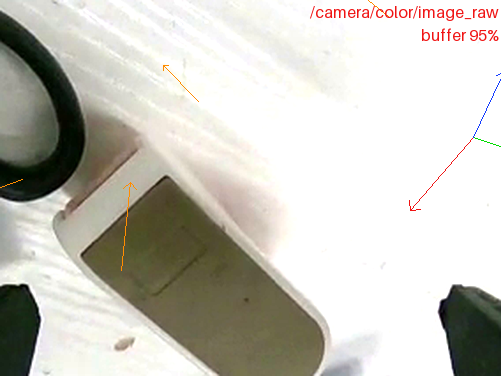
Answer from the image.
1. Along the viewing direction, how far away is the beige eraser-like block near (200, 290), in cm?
14.0
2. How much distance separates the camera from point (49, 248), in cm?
16.0
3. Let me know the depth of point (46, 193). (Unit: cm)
14.4
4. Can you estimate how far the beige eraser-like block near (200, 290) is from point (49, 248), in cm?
4.2
